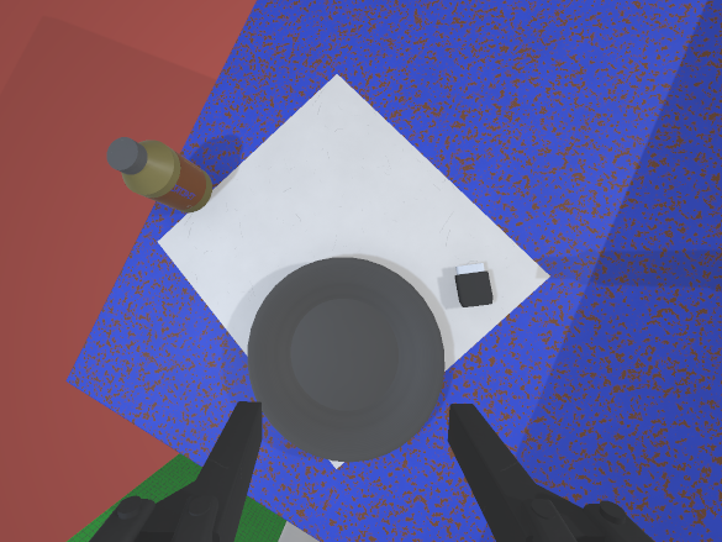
Query: Would the hand remain short of the bottle following a 20 inches forward move along its axis?
Result: no
Query: Give the horizontal offset in the image from the fingertips to the plug.
Result: 5.2 inches to the right
Query: Tell me how much farther the gripper must advance to line up with the plug.
Result: roughly 9.1 inches
Query: Checking: how far is the plate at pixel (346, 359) from my camera right now?
Result: roughly 14.5 inches
Query: Gripper-frame vertical error to the bottle?
Result: 3.8 inches up
Query: Report fingertip-to-spot at pixel (347, 442) range.
Result: roughly 10.2 inches
Query: Moving forward 7 inches along where it's aimed, does the hand stay short of the spot at pixel (133, 404)?
Result: yes
